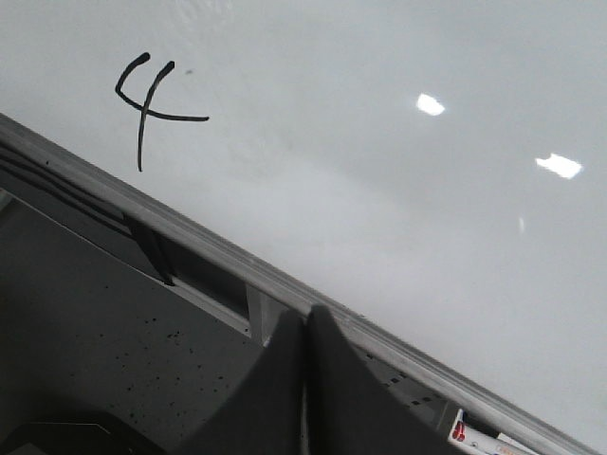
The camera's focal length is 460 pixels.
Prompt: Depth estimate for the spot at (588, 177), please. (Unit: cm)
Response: 22.7

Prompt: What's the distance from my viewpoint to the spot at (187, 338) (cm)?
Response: 108.9

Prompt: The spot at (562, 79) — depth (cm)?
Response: 21.8

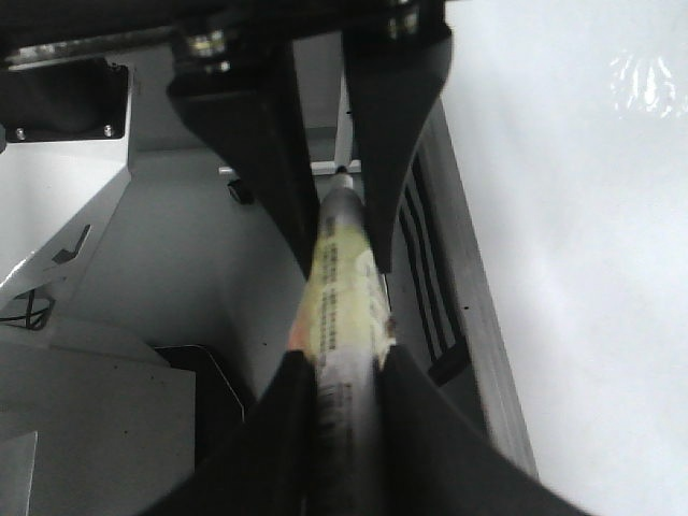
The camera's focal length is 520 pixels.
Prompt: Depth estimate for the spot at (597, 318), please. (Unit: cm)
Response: 25.0

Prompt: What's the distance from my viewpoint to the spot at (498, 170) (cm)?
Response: 30.8

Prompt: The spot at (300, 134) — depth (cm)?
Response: 14.7

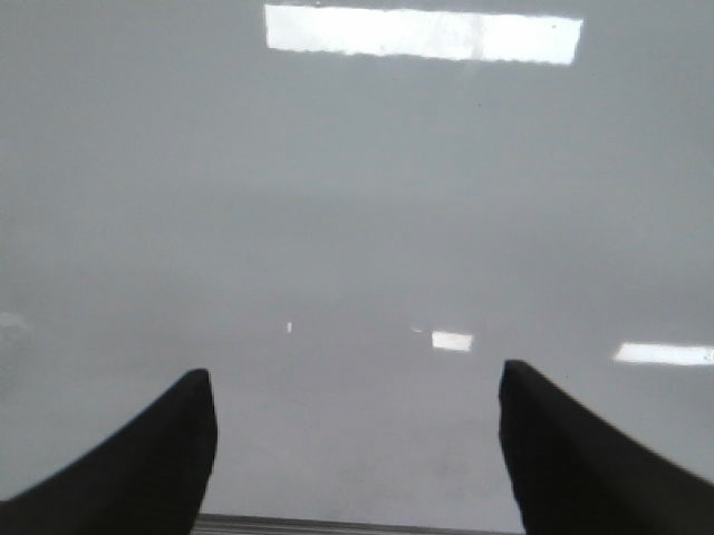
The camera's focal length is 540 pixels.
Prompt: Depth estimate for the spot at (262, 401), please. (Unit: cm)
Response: 28.9

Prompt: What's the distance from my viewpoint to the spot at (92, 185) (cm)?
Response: 29.0

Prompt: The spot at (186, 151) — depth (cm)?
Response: 29.1

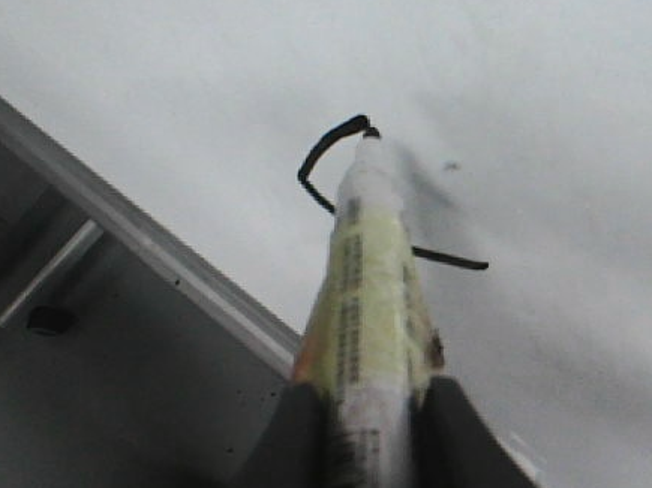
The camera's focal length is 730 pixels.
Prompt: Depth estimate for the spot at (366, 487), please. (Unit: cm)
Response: 9.7

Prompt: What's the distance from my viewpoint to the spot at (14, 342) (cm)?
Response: 125.6

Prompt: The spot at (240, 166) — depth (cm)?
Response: 24.6

